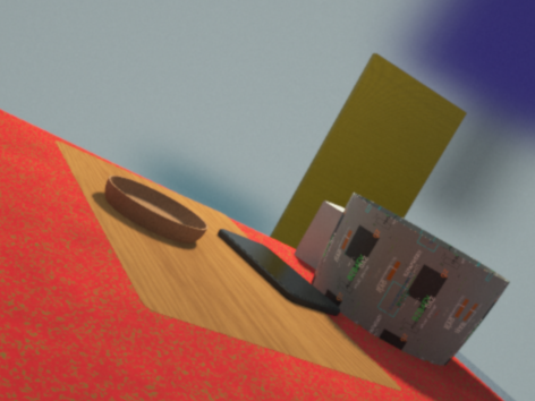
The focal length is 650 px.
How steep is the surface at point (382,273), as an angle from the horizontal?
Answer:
Approximately 86 deg.
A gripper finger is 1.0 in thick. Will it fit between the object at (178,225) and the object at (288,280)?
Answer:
Yes.
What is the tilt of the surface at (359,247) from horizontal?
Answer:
Approximately 86 deg.
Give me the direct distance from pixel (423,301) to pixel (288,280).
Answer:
Approximately 5.4 in.
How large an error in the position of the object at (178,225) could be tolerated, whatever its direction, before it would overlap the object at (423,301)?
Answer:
Approximately 6.0 in.
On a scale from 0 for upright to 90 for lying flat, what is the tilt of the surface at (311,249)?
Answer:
Approximately 0 deg.
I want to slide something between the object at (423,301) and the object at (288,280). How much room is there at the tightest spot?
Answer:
Approximately 0.6 in.
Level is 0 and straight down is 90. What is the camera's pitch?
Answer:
Approximately 6 deg.
